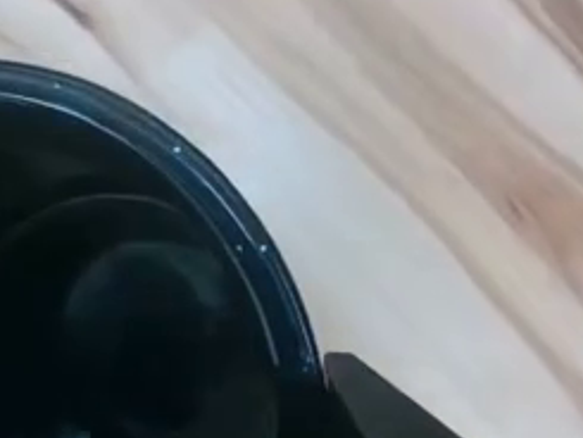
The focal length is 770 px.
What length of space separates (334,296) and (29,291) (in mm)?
92

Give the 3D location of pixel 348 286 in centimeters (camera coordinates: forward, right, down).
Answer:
(21.9, 1.5, 1.9)

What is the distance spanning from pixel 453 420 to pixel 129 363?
10.2cm

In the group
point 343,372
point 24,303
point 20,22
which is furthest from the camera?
point 20,22

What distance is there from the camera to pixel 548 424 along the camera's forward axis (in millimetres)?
221

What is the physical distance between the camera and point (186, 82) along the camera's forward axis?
0.222 meters

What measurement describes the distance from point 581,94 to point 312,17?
81mm

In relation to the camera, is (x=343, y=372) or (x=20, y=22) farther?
(x=20, y=22)

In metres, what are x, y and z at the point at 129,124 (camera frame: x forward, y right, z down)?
(0.110, -0.024, -0.014)

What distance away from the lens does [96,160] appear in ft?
0.440

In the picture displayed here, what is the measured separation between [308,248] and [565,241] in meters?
0.073

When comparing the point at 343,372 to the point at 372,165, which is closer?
the point at 343,372

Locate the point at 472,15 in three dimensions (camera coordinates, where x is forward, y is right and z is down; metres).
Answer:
(0.234, 0.052, -0.059)

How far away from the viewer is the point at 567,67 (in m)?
0.235

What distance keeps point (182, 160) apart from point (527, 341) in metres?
0.146

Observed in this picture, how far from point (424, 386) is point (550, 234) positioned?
0.185 ft

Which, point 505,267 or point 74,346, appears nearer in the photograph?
point 74,346

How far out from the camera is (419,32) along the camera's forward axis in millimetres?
231

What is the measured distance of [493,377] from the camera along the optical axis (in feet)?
0.724

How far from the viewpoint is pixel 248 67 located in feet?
0.736

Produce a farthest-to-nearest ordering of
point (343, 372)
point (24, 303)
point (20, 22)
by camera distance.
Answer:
1. point (20, 22)
2. point (24, 303)
3. point (343, 372)

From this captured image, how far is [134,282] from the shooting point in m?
0.158

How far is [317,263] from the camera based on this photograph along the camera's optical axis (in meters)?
0.219
